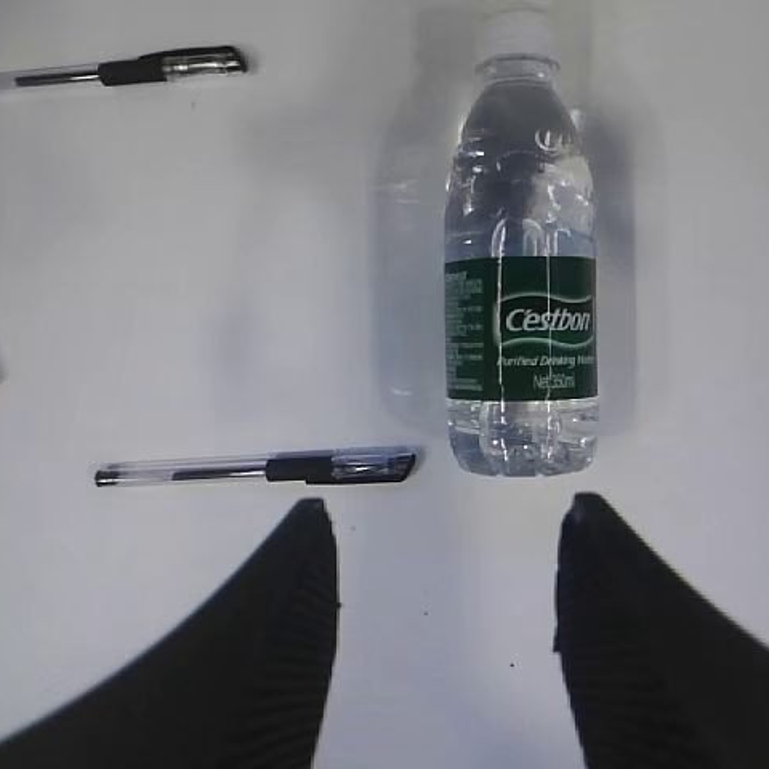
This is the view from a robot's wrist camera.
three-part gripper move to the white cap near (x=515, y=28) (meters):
right by 0.03, up by 0.06, forward by 0.22
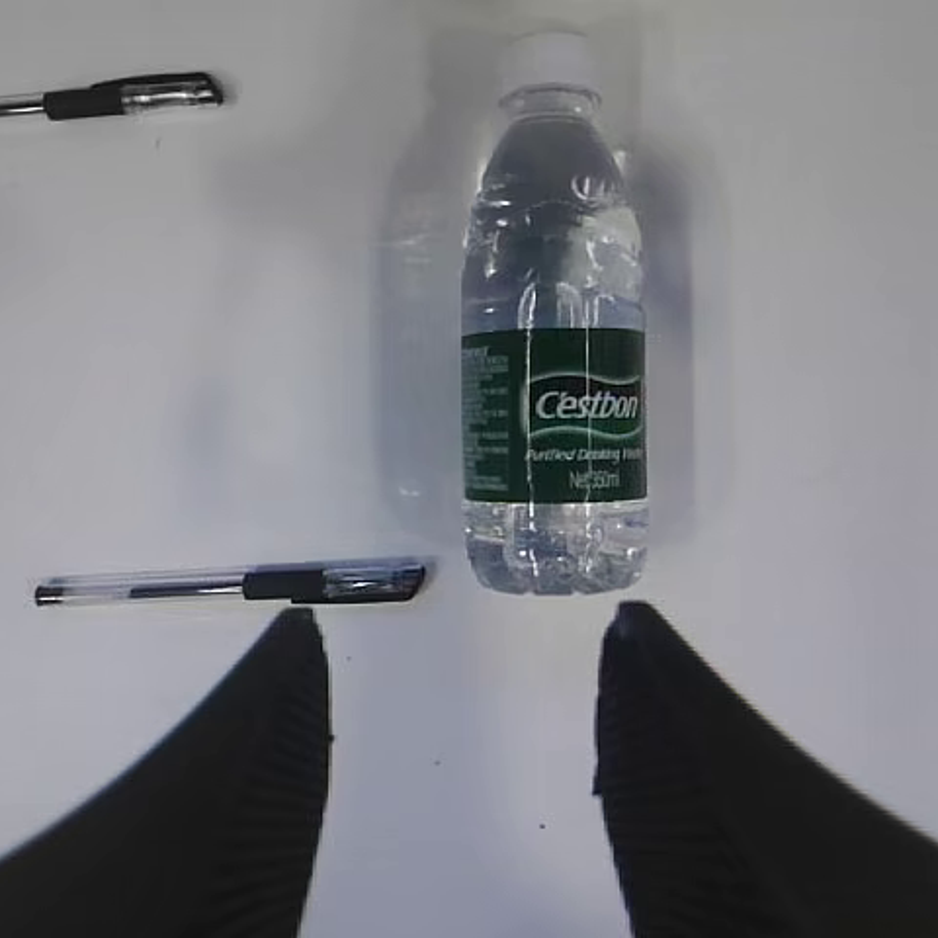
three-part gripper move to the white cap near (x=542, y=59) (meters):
right by 0.03, up by 0.05, forward by 0.22
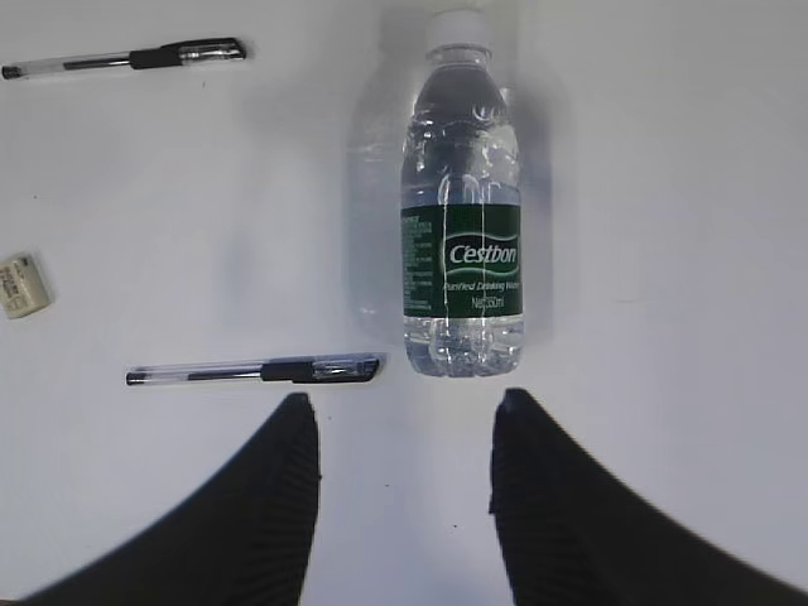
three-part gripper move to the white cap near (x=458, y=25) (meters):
right by 0.03, up by 0.06, forward by 0.22
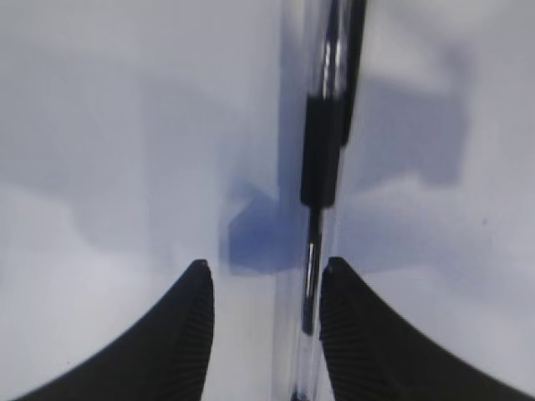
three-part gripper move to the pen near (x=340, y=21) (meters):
right by 0.02, up by 0.07, forward by 0.01
